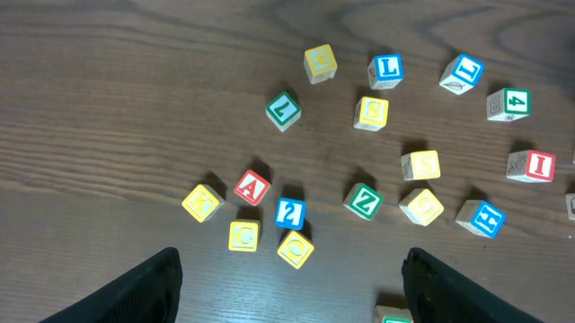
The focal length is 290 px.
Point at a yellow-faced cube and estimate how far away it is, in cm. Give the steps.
Location: (296, 247)
Endpoints: (283, 239), (306, 258)
Size in the image = sqrt((306 - 283)^2 + (258 - 239)^2) = 30 px
True size: about 3.1 cm
Depth = focal length * true size / size in the image = 290 * 3.1 / 30 = 30.0 cm
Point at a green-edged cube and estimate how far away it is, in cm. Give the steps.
Location: (282, 109)
Endpoints: (273, 99), (293, 122)
Size in the image = sqrt((293 - 273)^2 + (122 - 99)^2) = 30 px
True size: about 3.4 cm
Depth = focal length * true size / size in the image = 290 * 3.4 / 30 = 32.9 cm
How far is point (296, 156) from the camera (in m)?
0.350
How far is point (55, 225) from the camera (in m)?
0.339
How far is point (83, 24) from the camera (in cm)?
36.7
